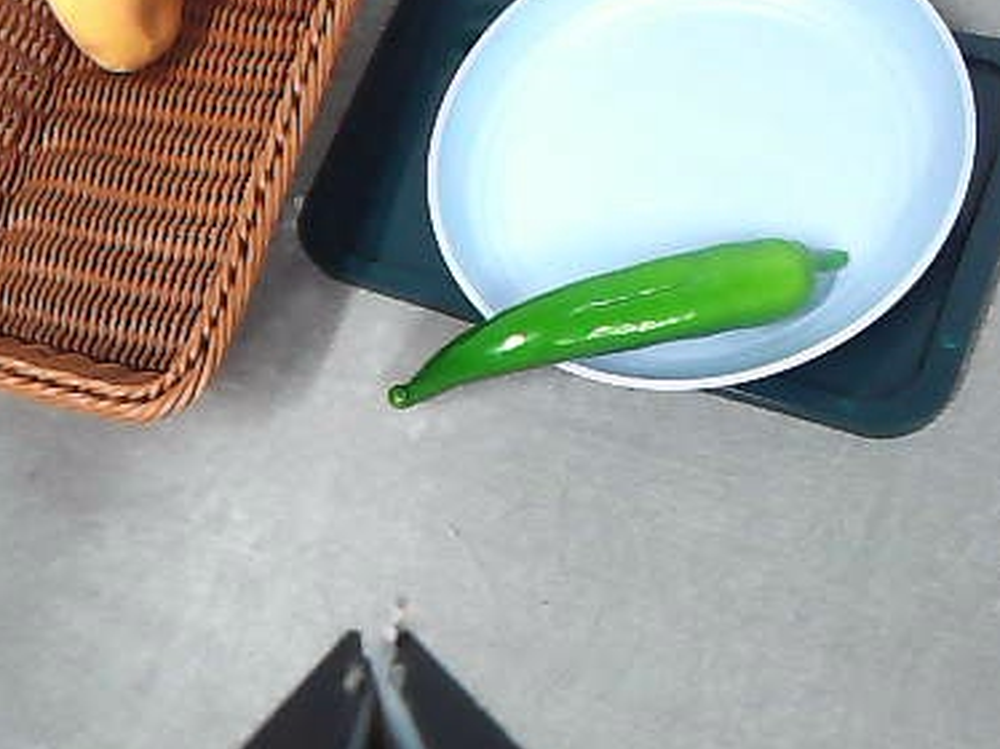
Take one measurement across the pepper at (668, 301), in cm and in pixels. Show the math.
Real size ≈ 15.2 cm
Edge pixels: (434, 356), (845, 260)
Size in the image = √((845 - 434)² + (356 - 260)²) = 422 px
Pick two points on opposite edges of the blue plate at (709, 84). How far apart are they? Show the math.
Real size ≈ 19.5 cm
Edge pixels: (431, 153), (971, 153)
Size in the image = 971 - 431 = 540 px
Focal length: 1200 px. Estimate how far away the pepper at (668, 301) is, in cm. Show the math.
Distance = focal length · real size / size in the image = 1200 · 15.2 / 422 = 43.2 cm
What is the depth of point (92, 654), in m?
0.50
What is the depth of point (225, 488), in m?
0.50
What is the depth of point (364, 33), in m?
0.55
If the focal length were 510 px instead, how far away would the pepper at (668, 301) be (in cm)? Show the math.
Distance = focal length · real size / size in the image = 510 · 15.2 / 422 = 18.4 cm
